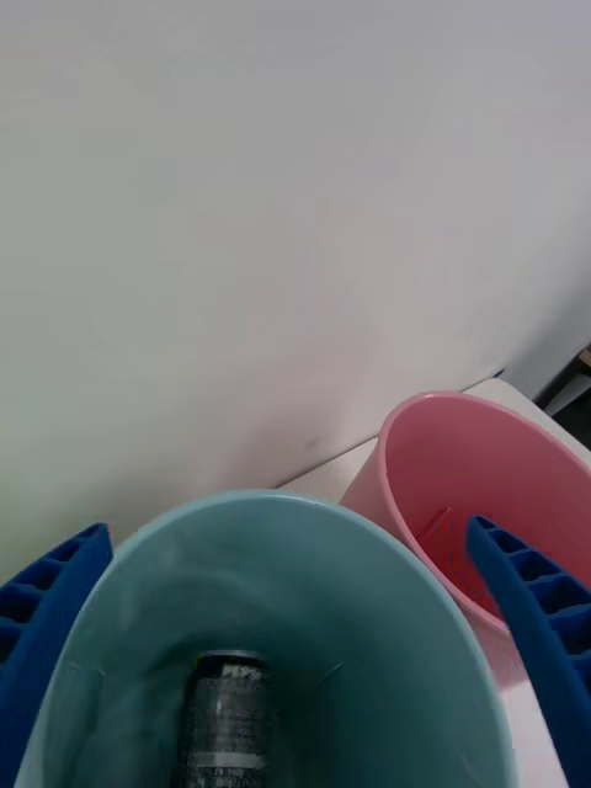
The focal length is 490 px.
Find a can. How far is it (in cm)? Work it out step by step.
Position in the image: (227, 720)
Opposite edges: (181, 716), (273, 727)
Size in the image = sqrt((273 - 181)**2 + (727 - 716)**2) = 93 px
Physical size ~ 5.5 cm
Depth = focal length * physical size / size in the image = 490 * 5.5 / 93 = 29.0 cm
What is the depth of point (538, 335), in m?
0.805
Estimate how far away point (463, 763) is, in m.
0.187
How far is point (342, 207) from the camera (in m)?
0.285
